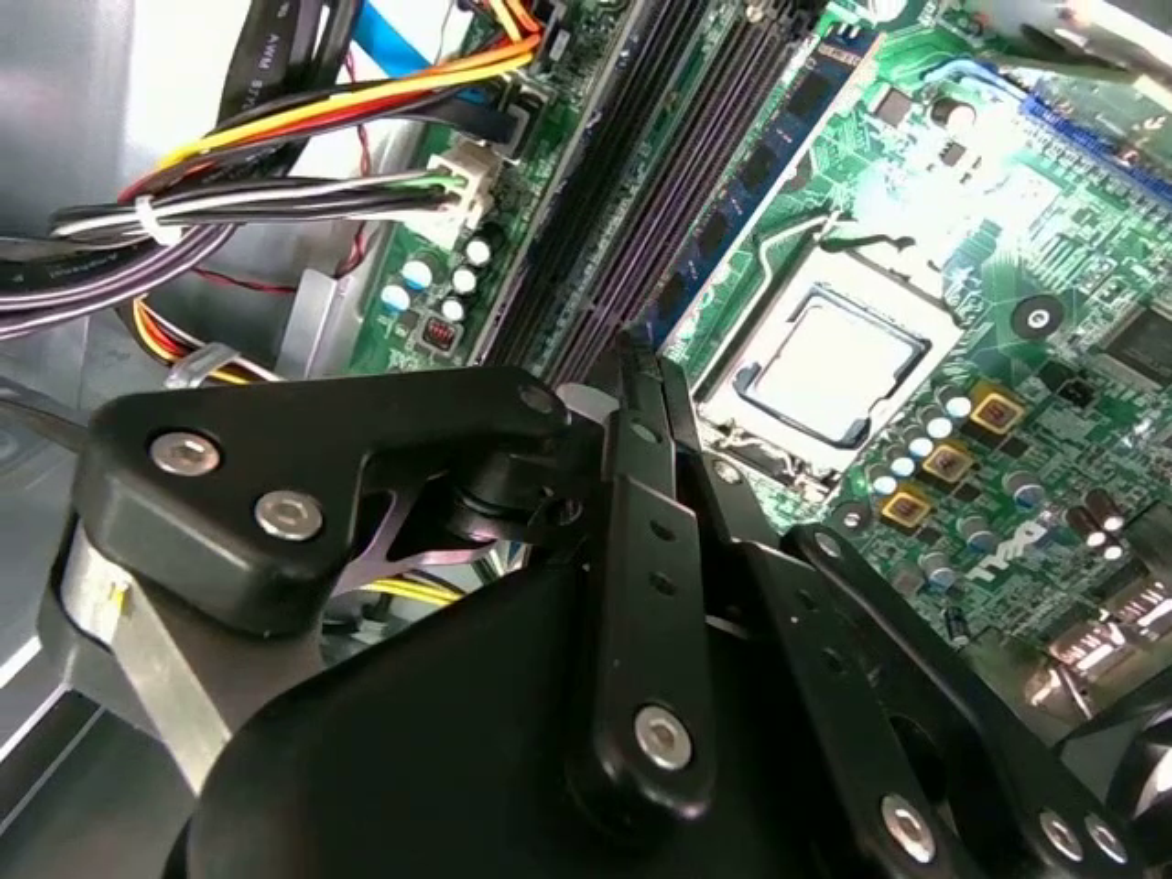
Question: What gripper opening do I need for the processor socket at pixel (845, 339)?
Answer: It measures about 1.8 inches.

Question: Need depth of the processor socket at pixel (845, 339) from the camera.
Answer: Its depth is about 7.3 inches.

